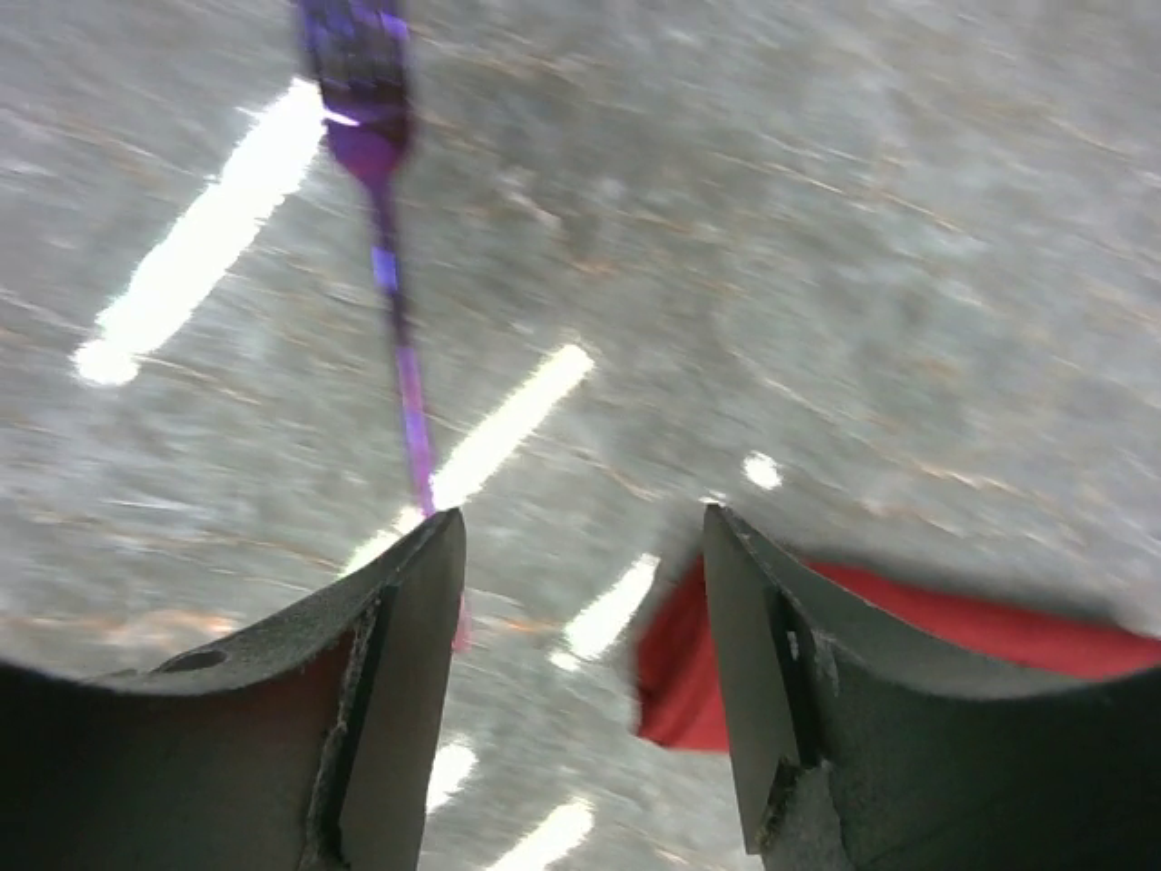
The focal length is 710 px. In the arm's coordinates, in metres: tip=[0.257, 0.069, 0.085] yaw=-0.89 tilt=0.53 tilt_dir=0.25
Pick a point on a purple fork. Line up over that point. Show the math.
Purple fork: at (352, 37)
Where the gripper would land: (524, 404)
Error right in the picture ≈ -0.038 m
Error up in the picture ≈ 0.098 m
Picture right, in the arm's axes = (cos(yaw), sin(yaw)) = (cos(-0.89), sin(-0.89)) = (0.629, -0.777)
Picture up, in the arm's axes = (-sin(yaw), cos(yaw)) = (0.777, 0.629)
Move = error right * picture right + error up * picture up = -0.038 * (0.629, -0.777) + 0.098 * (0.777, 0.629) = (0.052, 0.091) m
Goal = tip + move = (0.257, 0.069) + (0.052, 0.091) = (0.309, 0.160) m
Distance to move = sqrt(0.052^2 + 0.091^2) = 0.105 m
Already lined up (within 0.02 m)? 0.105 >= 0.02, so no
